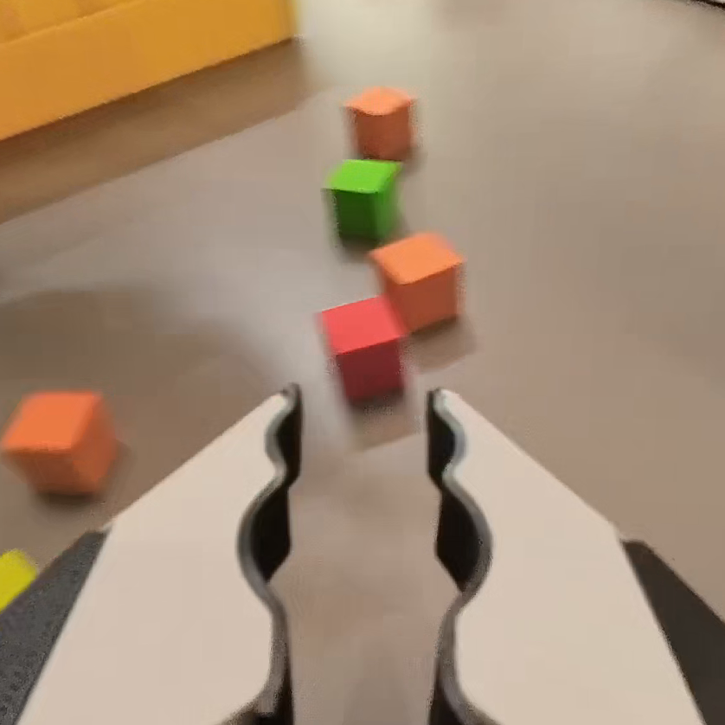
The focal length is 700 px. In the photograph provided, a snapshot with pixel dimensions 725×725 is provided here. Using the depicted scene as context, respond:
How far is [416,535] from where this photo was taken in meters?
0.22

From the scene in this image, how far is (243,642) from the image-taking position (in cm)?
7.4

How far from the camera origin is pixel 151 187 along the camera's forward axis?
0.39 m

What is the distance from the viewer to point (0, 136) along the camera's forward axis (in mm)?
445

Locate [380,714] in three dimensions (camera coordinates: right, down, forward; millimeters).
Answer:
(4, 96, 176)

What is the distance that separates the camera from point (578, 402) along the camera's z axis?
25.0cm

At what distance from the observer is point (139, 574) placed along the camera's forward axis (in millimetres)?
84

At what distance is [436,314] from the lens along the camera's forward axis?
0.28m

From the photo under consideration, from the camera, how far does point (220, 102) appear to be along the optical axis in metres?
0.46

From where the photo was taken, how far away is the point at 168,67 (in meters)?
0.48
